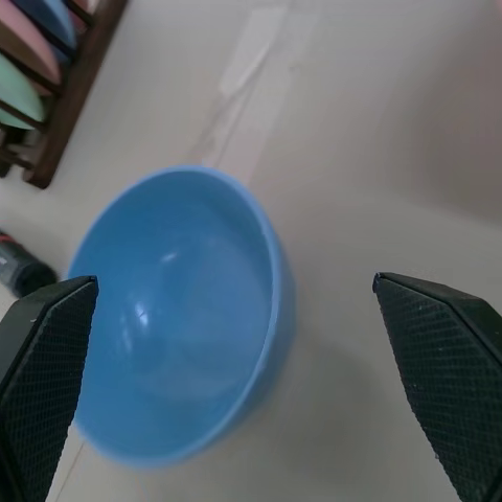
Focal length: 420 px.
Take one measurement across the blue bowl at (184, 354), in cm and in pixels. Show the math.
Physical span ≈ 13.1 cm
Endpoints: (176, 168), (189, 455)
Span in the image = √((189 − 176)² + (455 − 168)²) = 287 px
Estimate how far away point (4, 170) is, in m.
0.471
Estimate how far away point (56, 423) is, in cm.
7.6
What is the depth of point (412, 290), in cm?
8.6
